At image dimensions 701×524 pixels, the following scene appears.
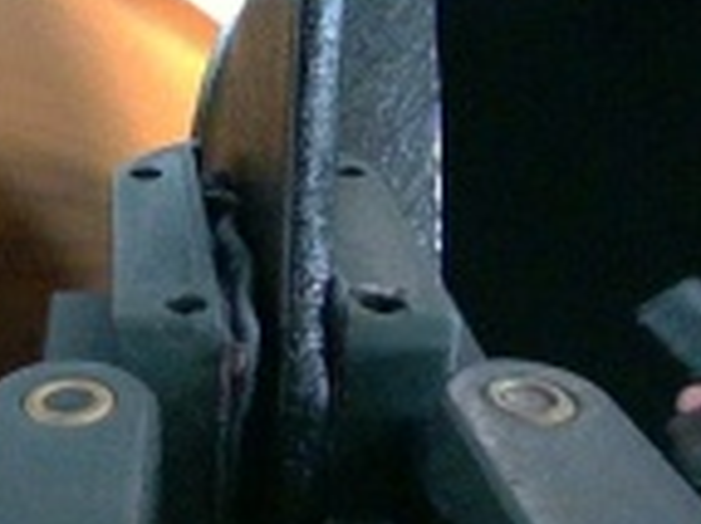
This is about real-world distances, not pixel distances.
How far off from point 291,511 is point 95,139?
18.9 centimetres

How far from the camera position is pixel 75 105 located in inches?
9.81

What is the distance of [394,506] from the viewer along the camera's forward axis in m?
0.09

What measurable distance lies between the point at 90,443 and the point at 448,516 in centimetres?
2.5

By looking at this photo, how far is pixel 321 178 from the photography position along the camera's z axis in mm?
88

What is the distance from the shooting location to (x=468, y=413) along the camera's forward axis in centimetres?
7.6

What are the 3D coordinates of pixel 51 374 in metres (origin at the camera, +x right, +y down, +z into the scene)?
(-0.021, 0.008, 0.074)

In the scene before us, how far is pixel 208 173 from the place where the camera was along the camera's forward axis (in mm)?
123

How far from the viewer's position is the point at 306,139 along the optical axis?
0.289ft

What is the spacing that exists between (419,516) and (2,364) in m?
0.14

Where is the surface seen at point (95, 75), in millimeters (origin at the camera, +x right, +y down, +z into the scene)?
(-64, -47, 262)

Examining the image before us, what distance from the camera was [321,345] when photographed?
0.09m

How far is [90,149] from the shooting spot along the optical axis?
0.25 meters

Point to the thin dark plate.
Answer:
(360, 56)
